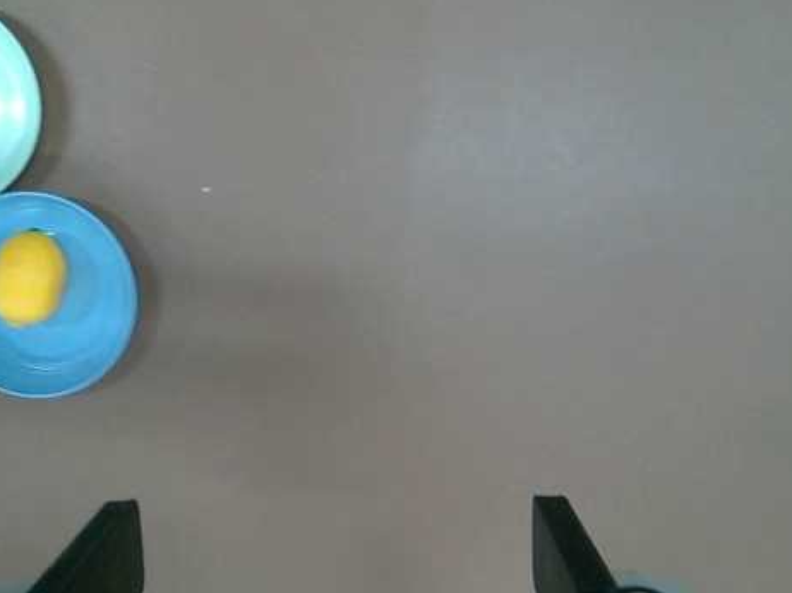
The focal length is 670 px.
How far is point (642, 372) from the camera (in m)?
0.640
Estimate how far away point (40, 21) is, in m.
0.616
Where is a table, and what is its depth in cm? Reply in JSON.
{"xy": [336, 532], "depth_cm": 66.8}
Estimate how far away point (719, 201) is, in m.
0.620
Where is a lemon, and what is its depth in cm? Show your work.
Location: (26, 280)
Endpoints: (15, 324), (38, 231)
Apparent size = √((38 − 15)² + (324 − 231)²) = 96 px
Real size ≈ 8.7 cm
Depth = focal length × real size / apparent size = 670 × 8.7 / 96 = 60.7 cm
